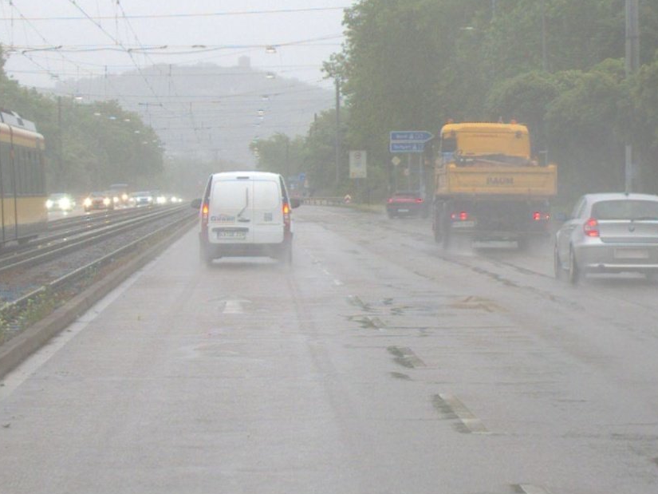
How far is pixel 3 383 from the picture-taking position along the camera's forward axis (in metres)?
19.6

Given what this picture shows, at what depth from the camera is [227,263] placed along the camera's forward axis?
5007cm

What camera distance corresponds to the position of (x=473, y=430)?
54.9ft

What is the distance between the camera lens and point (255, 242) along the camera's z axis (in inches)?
1969

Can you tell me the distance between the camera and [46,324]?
26.7 m

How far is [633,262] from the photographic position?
41.5 metres

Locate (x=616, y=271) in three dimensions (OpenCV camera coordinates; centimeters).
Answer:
(434, 37, 4126)

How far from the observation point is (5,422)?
56.8 feet

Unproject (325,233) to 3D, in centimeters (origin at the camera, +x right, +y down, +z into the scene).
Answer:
(-8, -25, 5031)

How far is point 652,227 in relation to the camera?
4150 cm

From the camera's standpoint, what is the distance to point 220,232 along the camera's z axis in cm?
5011

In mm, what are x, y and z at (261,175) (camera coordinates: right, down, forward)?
(-1238, -1294, 50143)
